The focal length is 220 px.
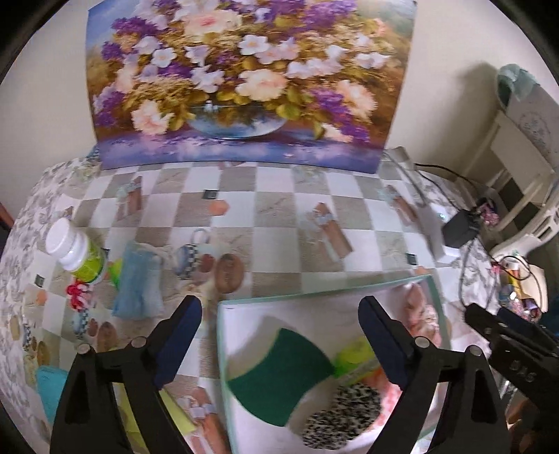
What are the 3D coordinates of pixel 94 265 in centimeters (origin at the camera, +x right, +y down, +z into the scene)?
(-25.1, 3.5, 21.1)

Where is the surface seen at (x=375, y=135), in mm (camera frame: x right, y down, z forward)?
(181, -195, 338)

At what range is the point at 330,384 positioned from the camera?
20.3cm

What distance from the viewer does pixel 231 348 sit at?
21.5cm

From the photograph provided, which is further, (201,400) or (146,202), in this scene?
(146,202)

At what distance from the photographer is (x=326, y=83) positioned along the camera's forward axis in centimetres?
27.4

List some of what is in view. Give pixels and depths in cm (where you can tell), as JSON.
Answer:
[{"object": "green cloth", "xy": [283, 377], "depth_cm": 18.0}, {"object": "red-white hair tie", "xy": [79, 295]}, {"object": "teal-rimmed white box", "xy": [224, 349], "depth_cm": 20.3}, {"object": "flower painting", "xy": [245, 80], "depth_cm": 26.8}, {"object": "leopard scrunchie", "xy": [342, 416], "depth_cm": 16.2}, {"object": "white-capped green bottle", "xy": [75, 251]}]

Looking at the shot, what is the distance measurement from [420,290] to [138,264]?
0.353 meters

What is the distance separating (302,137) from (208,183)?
0.595 feet

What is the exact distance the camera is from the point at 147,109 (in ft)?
0.905

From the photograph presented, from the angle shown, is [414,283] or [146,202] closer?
[414,283]

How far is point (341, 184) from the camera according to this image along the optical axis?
0.367m

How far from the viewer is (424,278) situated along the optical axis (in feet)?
0.869

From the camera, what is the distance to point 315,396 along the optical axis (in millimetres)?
194

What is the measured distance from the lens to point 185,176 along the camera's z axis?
0.345m

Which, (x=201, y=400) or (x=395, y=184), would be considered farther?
(x=395, y=184)

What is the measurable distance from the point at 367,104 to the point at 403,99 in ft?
0.440

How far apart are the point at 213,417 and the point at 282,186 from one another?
0.347 m
